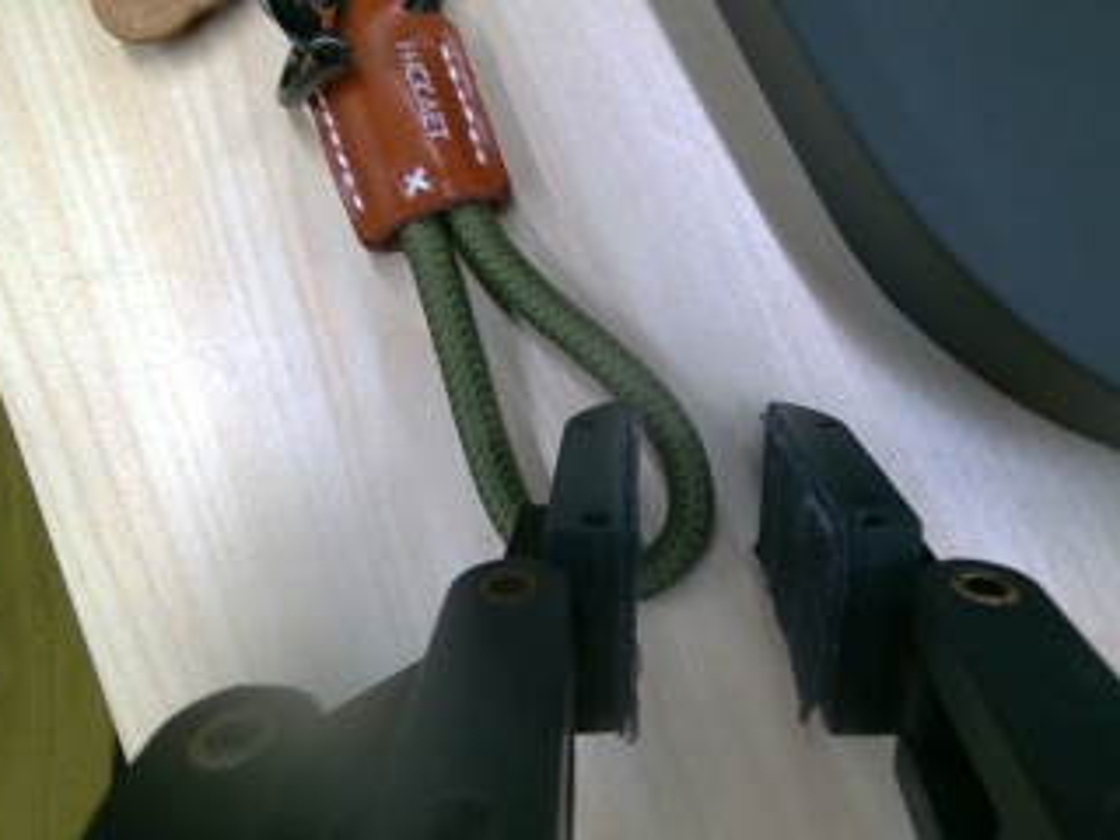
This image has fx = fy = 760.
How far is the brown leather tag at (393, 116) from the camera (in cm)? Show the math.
Actual size ≈ 2.5 cm
Edges: (324, 141), (473, 88)
Size in the image = √((473 - 324)² + (141 - 88)²) = 158 px
Distance from the camera = focal length × actual size / size in the image = 760 × 2.5 / 158 = 12.0 cm
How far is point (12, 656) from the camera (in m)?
0.188
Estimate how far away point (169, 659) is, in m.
0.126
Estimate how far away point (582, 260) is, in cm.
12.0
